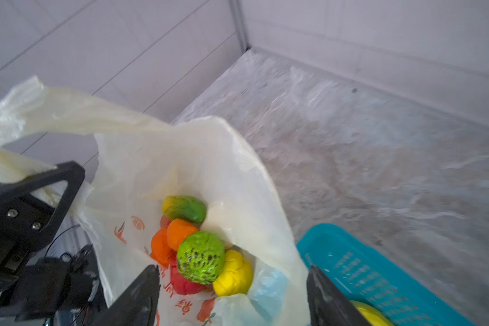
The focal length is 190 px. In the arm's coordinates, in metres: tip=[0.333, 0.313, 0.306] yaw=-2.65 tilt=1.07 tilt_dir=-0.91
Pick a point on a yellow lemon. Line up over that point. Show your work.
Yellow lemon: at (233, 283)
Where the gripper would land: (283, 290)
Gap right in the image ~ -0.062 m
Gap up in the image ~ 0.007 m
Image right, in the arm's axes = (cos(yaw), sin(yaw)) = (cos(-2.65), sin(-2.65)) = (-0.882, -0.472)
Image up, in the arm's axes = (-sin(yaw), cos(yaw)) = (0.472, -0.882)
Move = gap right * image right + gap up * image up = -0.062 * (-0.882, -0.472) + 0.007 * (0.472, -0.882) = (0.058, 0.023) m
New position = tip + move = (0.333, 0.313) + (0.058, 0.023) = (0.391, 0.336) m
Distance to move = sqrt(0.058**2 + 0.023**2) = 0.062 m
Lined up to begin with (within 0.02 m)? 0.062 >= 0.02, so no
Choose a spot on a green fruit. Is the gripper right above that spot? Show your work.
Green fruit: at (200, 254)
Where the gripper would land: (283, 290)
Gap right in the image ~ -0.103 m
Gap up in the image ~ 0.040 m
Image right, in the arm's axes = (cos(yaw), sin(yaw)) = (cos(-2.65), sin(-2.65)) = (-0.882, -0.472)
Image up, in the arm's axes = (-sin(yaw), cos(yaw)) = (0.472, -0.882)
Move = gap right * image right + gap up * image up = -0.103 * (-0.882, -0.472) + 0.040 * (0.472, -0.882) = (0.110, 0.013) m
New position = tip + move = (0.333, 0.313) + (0.110, 0.013) = (0.443, 0.326) m
Distance to move = sqrt(0.110**2 + 0.013**2) = 0.111 m
Lined up (within 0.02 m)? 0.111 >= 0.02, so no
